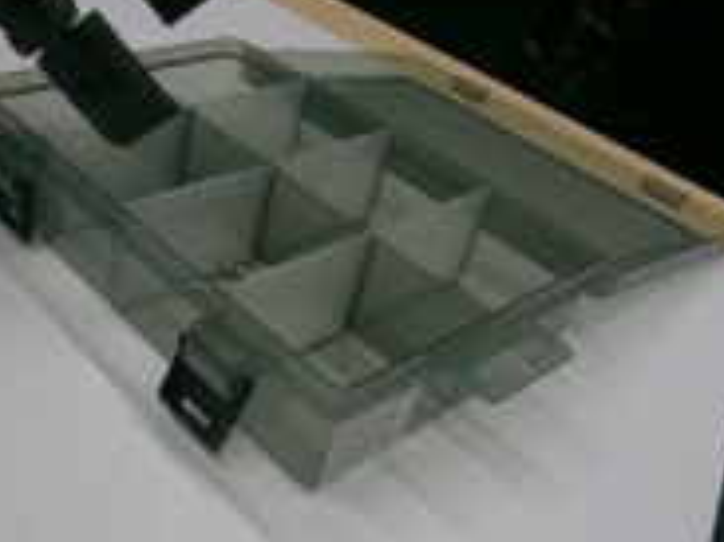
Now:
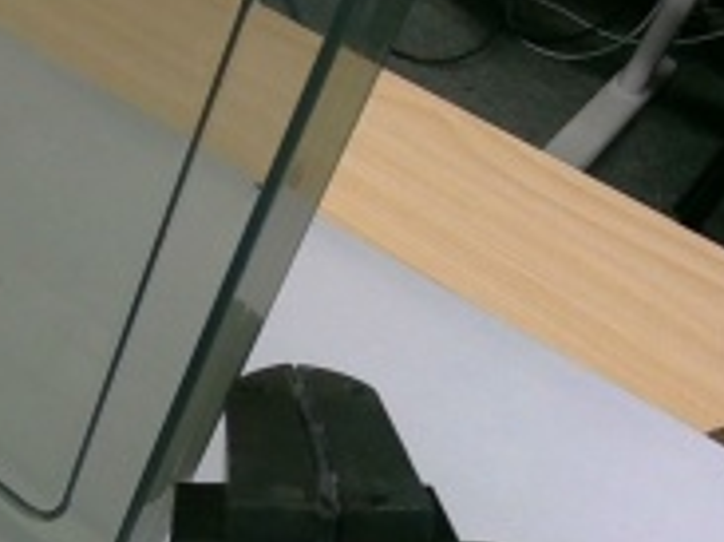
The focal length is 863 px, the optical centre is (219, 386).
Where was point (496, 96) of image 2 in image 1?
hidden
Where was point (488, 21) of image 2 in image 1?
hidden
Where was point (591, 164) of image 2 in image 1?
out of view
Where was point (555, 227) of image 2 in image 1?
out of view
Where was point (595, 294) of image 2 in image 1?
out of view
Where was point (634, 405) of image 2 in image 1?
out of view
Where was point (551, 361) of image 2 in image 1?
out of view
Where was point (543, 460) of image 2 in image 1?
out of view
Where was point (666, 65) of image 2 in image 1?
out of view
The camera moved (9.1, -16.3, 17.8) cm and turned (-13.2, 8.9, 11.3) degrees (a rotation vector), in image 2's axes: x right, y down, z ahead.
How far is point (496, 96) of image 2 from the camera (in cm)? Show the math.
In image 1: hidden, so can't triangulate
Depth by eye ≈ 138.3 cm
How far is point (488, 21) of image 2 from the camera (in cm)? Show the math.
In image 1: hidden, so can't triangulate
Depth by eye ≈ 150.6 cm
